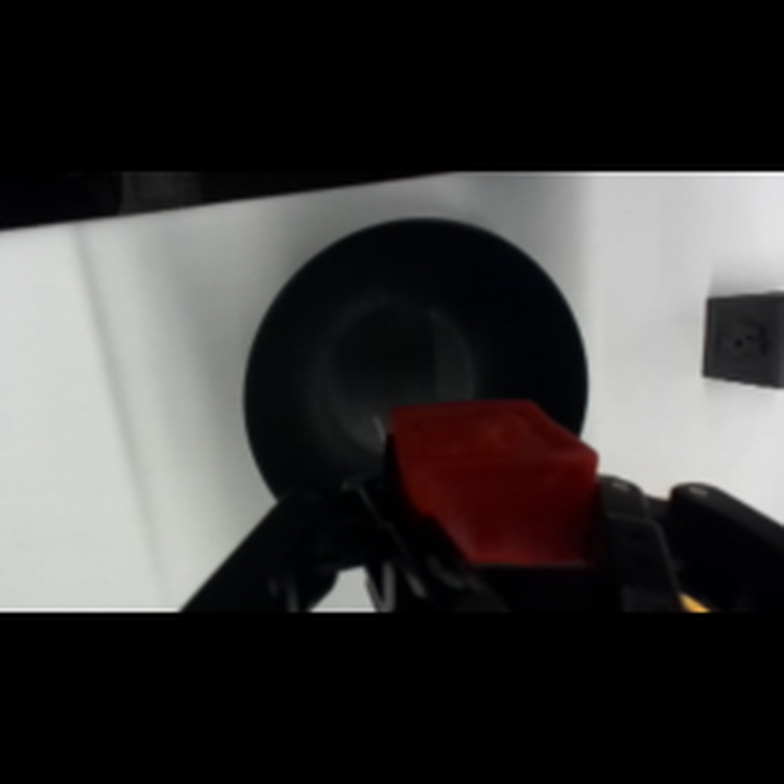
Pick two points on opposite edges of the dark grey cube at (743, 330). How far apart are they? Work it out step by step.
Actual span ≈ 5.7 cm
Endpoints: (743, 295), (743, 383)
Apparent span = 383 - 295 = 88 px
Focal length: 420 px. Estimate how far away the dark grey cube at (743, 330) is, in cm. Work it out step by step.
Distance from the camera = focal length * actual span / apparent span = 420 * 5.7 / 88 = 27.2 cm
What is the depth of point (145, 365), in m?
0.250
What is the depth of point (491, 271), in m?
0.223
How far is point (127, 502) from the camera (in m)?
0.262
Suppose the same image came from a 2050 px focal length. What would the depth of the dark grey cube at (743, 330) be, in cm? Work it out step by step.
Distance from the camera = focal length * actual span / apparent span = 2050 * 5.7 / 88 = 132.8 cm
